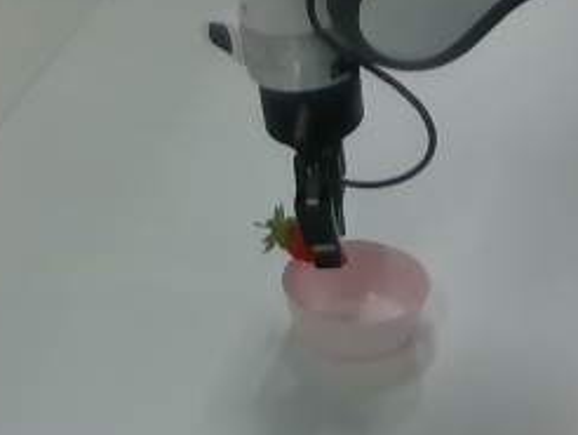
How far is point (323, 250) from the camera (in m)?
1.122
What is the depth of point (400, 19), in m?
0.863
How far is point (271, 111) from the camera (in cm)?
105.0
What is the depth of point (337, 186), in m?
1.088
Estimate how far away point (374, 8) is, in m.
0.865
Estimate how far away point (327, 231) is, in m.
1.077
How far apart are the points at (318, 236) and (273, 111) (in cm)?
10.7
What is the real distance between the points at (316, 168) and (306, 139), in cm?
2.7
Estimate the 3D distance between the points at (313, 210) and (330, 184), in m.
0.038
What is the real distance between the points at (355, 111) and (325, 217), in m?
0.080
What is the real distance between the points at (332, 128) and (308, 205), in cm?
5.9
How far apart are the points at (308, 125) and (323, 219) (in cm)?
7.2
